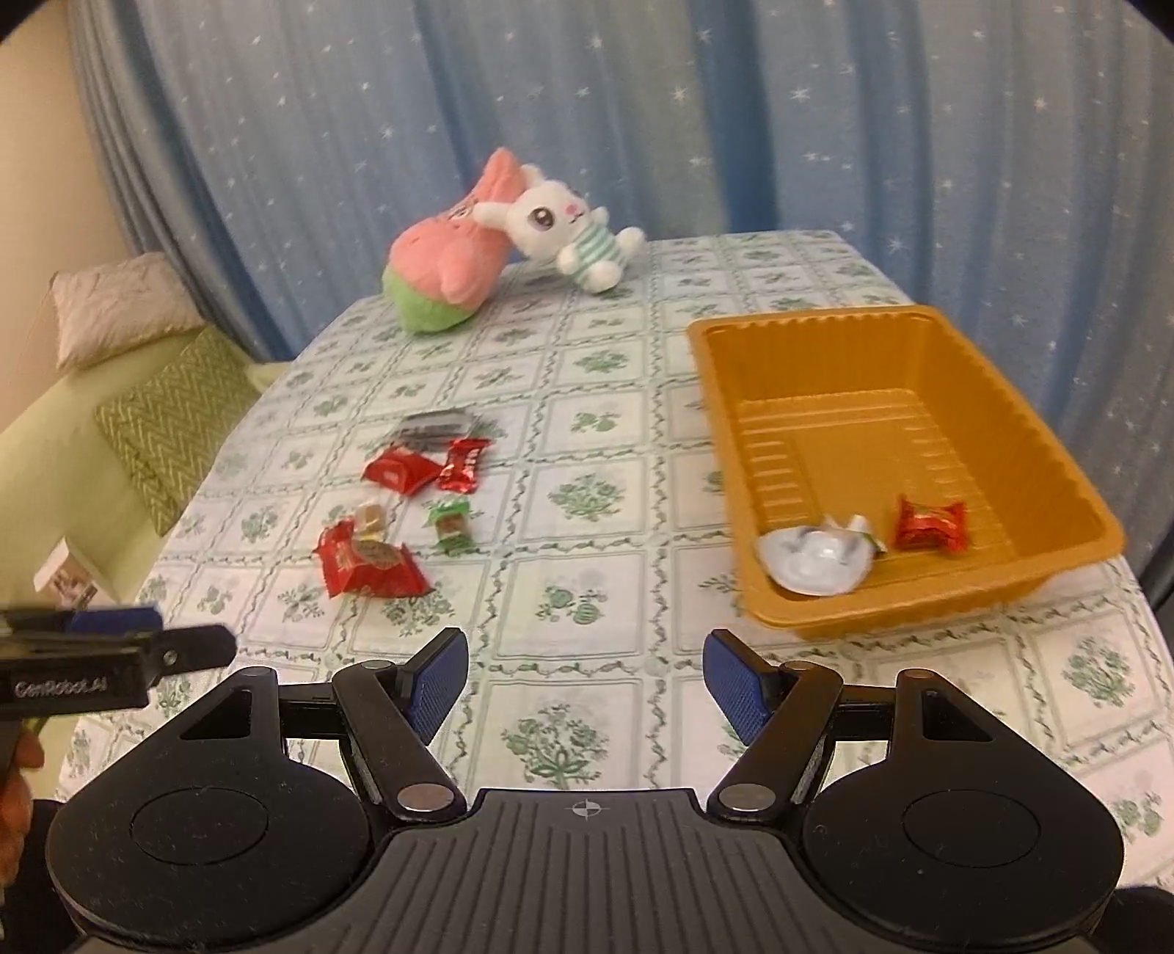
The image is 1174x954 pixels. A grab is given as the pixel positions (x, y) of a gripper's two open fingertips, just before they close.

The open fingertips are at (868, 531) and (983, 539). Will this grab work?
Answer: Yes

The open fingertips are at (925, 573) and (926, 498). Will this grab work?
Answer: Yes

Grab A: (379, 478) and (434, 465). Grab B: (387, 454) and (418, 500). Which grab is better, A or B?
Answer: B

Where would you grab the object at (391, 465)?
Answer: [[384, 498], [434, 447]]

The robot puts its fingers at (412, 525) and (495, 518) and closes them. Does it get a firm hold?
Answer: Yes

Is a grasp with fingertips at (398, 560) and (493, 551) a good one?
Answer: No

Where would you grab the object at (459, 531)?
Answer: [[421, 537], [483, 522]]

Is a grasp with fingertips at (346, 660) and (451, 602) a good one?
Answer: No

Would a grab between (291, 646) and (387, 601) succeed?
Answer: No

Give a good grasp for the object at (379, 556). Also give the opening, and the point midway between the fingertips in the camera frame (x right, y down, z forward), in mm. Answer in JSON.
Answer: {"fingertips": [[328, 603], [423, 553]], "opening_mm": 74, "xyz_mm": [-137, 46, 344]}

